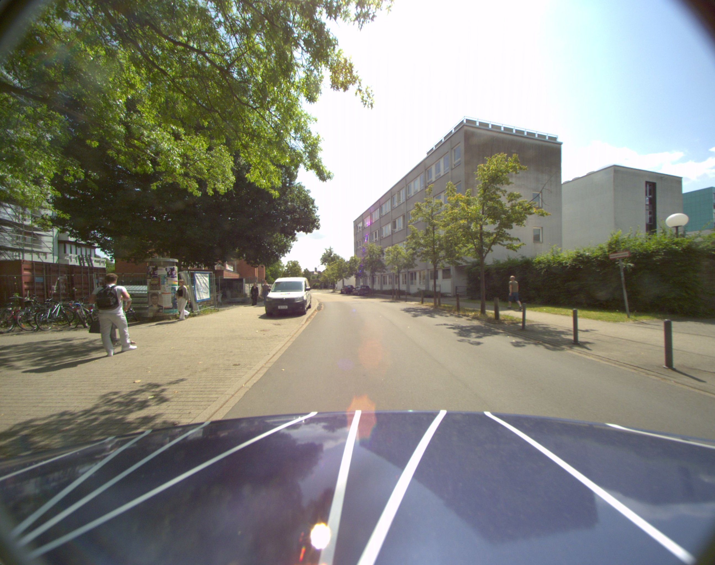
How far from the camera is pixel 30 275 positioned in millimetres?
10540

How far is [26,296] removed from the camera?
407 inches

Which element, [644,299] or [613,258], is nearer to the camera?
[613,258]

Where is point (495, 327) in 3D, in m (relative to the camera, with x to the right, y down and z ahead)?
(4.74, 1.45, 8.73)

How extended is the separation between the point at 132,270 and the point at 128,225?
22.6 m

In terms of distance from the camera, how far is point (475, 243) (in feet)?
37.4

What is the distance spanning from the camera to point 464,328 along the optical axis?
349 inches

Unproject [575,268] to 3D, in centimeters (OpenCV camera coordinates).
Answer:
(1089, -84, 1265)

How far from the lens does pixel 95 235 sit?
63.9 feet

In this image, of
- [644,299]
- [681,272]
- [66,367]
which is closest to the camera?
[66,367]

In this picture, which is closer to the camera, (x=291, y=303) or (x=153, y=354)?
(x=153, y=354)

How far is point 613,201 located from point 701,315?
28702 mm

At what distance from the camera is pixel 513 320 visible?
9.66 meters

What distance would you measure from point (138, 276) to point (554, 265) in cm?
4542

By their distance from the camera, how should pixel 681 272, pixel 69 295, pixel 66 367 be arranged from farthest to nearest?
pixel 69 295 → pixel 681 272 → pixel 66 367

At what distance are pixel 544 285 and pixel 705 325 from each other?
6261 millimetres

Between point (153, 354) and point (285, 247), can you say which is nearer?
point (153, 354)

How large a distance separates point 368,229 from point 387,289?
55.4 ft

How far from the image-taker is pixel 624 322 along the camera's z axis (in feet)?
28.1

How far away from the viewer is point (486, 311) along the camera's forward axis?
13009 millimetres

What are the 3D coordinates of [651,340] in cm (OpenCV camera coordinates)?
(744, 141, 639)

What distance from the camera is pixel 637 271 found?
10396 millimetres

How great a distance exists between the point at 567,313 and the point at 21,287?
2293 cm
